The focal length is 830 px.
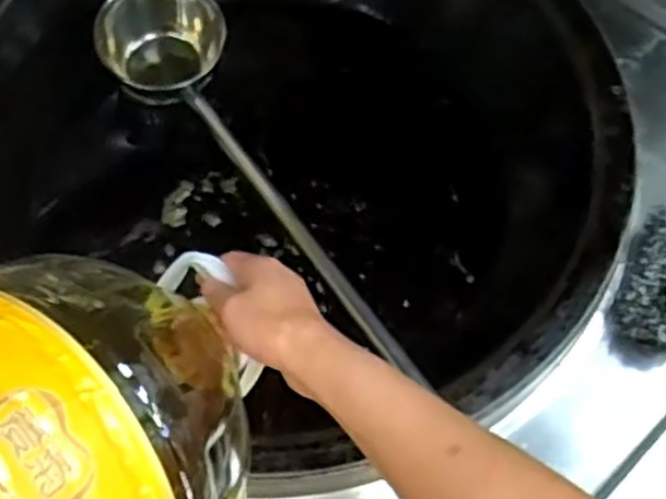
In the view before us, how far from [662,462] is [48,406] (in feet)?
1.78

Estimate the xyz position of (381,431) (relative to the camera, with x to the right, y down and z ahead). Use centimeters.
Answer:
(2.6, 10.5, 48.0)

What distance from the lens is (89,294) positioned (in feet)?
1.67

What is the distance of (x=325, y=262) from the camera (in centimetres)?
82.2

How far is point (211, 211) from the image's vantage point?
947 millimetres

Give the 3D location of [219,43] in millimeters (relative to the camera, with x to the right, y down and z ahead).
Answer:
(-140, -251, 988)

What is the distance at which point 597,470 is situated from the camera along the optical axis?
76.6 cm

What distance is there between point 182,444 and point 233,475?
0.07 meters

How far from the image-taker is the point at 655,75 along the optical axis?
0.95 metres

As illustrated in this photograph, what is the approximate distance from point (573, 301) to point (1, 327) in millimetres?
512

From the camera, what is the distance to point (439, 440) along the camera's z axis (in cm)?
45.7

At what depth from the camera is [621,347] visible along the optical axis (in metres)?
0.80

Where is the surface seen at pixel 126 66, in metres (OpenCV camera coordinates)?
(-0.275, -0.243, 1.065)

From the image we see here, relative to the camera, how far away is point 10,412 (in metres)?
0.41

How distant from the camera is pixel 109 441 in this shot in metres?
0.44
